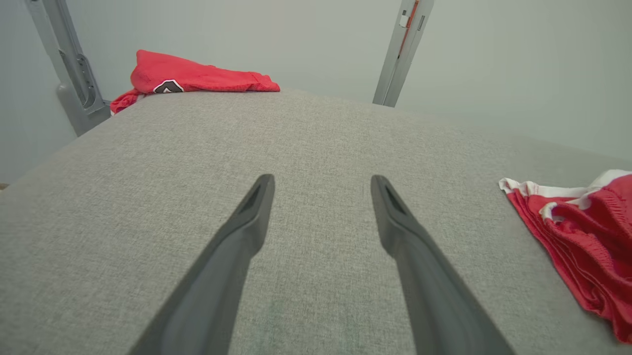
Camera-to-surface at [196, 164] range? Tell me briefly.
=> Looks like 24.0 centimeters.
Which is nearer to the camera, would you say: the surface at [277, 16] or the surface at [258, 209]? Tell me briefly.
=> The closer one is the surface at [258, 209].
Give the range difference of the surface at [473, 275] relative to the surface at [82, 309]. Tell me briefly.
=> 4.6 centimeters behind.
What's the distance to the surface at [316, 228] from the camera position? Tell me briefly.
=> 19.9 centimeters.
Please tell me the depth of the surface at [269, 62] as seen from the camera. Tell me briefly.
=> The depth is 72.0 centimeters.
